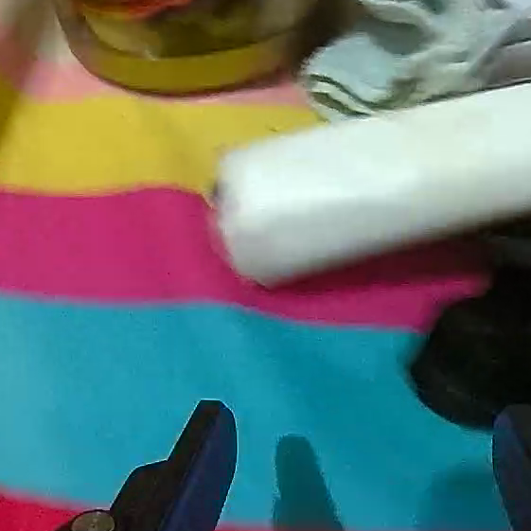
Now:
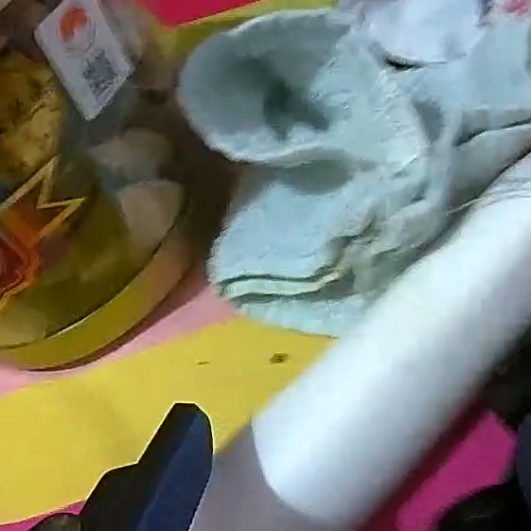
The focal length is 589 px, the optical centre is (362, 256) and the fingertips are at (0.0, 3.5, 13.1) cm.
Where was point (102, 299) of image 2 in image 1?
[219, 49]
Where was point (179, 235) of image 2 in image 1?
[292, 36]
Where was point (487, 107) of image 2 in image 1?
out of view
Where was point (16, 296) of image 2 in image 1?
[165, 10]
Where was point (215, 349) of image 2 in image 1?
[285, 123]
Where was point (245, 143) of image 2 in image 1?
out of view
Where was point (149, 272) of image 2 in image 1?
[259, 48]
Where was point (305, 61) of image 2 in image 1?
out of view
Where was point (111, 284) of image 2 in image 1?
[228, 42]
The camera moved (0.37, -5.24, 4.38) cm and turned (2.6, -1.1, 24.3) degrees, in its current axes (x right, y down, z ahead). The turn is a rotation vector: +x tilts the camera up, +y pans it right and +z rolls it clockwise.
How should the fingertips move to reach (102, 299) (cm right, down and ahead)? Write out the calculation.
Same point in image 1: (219, 49)
Lens distortion: too large to triangulate
Depth by eye: about 16.1 cm
Right of the camera: about -7.7 cm
Down from the camera: about 1.3 cm
Offset = (right, down, depth) - fingertips = (-7.7, 1.3, 16.1) - (0.0, 3.5, 13.1) = (-7.7, -2.2, 3.0) cm
Between the fingers? no
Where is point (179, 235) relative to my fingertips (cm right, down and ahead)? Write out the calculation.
Same point in image 1: (292, 36)
Lens distortion: too large to triangulate
Depth by eye: about 17.4 cm
Right of the camera: about -5.6 cm
Down from the camera: about -0.6 cm
Offset = (right, down, depth) - fingertips = (-5.6, -0.6, 17.4) - (0.0, 3.5, 13.1) = (-5.6, -4.1, 4.3) cm
Between the fingers? no
